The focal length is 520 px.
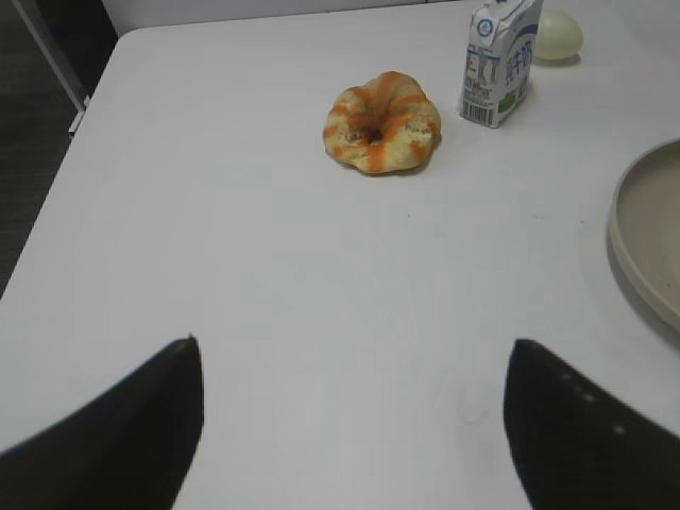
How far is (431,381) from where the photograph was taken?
31.0cm

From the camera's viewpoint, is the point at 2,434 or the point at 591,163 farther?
the point at 591,163

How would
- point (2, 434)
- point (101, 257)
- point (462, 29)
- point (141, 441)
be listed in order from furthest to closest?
point (462, 29) > point (101, 257) > point (2, 434) > point (141, 441)

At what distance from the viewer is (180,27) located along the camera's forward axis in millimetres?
585

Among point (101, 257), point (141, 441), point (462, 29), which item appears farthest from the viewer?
point (462, 29)

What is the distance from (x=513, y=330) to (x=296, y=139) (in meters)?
0.245

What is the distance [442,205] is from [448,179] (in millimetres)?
29

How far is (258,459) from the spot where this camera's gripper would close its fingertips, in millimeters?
195

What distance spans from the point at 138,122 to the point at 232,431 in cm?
31.3

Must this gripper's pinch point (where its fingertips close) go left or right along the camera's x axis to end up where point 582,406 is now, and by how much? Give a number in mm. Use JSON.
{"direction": "right", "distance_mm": 38}

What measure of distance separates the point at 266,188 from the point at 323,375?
0.560 feet

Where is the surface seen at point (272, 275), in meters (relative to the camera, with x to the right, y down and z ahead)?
(-0.050, 0.025, 0.367)

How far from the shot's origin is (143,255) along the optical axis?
38.4 cm

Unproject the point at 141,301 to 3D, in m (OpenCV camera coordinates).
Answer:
(-0.138, 0.042, 0.358)

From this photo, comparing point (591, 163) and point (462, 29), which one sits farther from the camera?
point (462, 29)

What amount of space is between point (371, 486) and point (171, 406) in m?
0.205

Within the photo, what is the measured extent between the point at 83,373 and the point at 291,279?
0.464ft

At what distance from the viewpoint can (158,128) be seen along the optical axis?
0.479 metres

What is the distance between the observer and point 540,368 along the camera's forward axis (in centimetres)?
10.1

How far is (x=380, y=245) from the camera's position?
0.378 m

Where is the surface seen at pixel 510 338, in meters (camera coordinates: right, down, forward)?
(0.104, 0.061, 0.324)

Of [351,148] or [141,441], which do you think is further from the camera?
[351,148]

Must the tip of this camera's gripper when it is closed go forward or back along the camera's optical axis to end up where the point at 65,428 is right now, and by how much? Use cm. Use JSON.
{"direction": "back", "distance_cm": 3.9}

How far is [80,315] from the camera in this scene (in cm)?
35.3

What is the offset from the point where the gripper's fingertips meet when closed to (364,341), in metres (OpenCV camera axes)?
(0.012, 0.032, 0.210)

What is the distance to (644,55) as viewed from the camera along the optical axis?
1.676ft

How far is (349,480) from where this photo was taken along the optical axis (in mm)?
277
